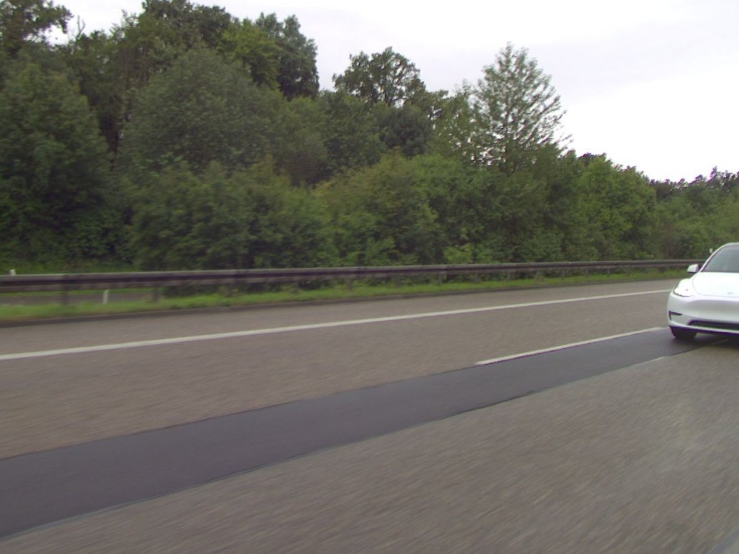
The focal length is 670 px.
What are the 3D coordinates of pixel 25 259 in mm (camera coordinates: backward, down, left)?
(-29276, -739, 16022)

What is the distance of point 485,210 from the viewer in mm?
29391

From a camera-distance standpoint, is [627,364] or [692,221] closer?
[627,364]

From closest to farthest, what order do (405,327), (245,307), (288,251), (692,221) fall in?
1. (405,327)
2. (245,307)
3. (288,251)
4. (692,221)

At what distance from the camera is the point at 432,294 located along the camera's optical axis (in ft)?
63.8

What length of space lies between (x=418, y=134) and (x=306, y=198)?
106 ft

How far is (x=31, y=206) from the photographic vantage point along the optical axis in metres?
29.2

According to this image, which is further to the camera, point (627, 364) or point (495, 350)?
point (495, 350)

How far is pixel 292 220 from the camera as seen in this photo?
20.7m

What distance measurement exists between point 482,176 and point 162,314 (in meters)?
18.0

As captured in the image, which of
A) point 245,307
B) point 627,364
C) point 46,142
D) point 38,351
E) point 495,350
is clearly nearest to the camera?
point 38,351

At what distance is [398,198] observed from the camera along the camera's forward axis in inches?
953

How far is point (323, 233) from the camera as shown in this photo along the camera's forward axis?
21330mm

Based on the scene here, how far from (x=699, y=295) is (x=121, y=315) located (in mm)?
9869

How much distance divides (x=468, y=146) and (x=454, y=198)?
618cm

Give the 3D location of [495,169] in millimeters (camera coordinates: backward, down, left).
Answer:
(-29729, -4505, -5322)

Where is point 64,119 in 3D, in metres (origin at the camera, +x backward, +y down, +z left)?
(-29.15, -7.06, 14.20)

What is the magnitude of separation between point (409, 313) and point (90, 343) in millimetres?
6983

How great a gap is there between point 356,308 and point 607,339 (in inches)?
215

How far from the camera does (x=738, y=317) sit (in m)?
10.9

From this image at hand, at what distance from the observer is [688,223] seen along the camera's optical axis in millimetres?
50102

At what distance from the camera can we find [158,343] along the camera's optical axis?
9354mm

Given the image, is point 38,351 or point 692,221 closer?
point 38,351
